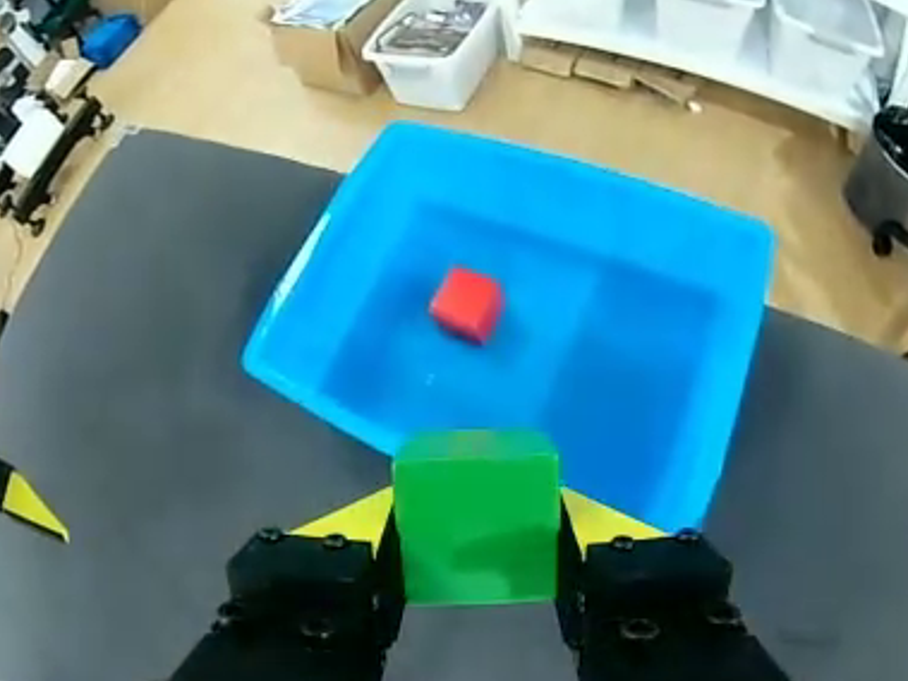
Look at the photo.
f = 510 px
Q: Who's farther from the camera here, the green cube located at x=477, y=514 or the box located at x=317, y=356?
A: The box.
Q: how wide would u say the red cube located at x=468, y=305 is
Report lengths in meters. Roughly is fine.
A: 0.04 m.
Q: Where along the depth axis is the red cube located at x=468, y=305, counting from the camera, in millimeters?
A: 268 mm.
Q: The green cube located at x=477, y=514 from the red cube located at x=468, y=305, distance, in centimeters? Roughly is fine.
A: 18 cm.
